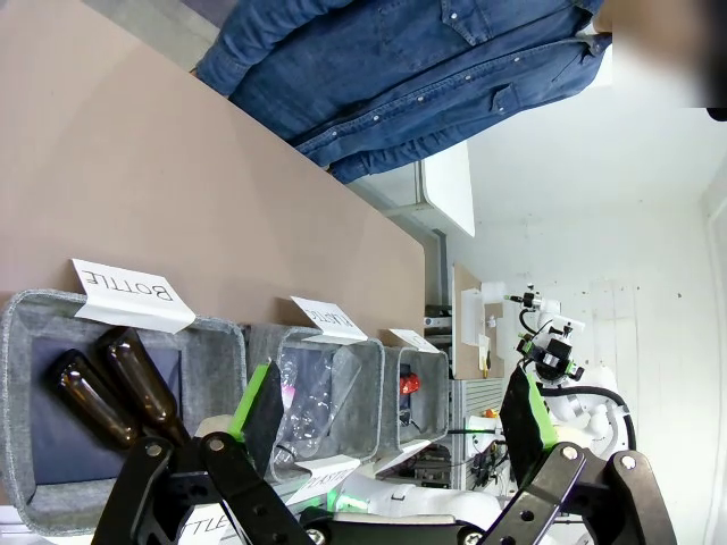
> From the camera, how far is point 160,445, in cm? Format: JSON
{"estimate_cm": 8.9}
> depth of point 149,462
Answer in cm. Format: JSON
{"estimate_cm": 8.3}
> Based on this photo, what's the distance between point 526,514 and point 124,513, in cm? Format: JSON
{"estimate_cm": 8.7}
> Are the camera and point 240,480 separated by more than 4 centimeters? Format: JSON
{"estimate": true}
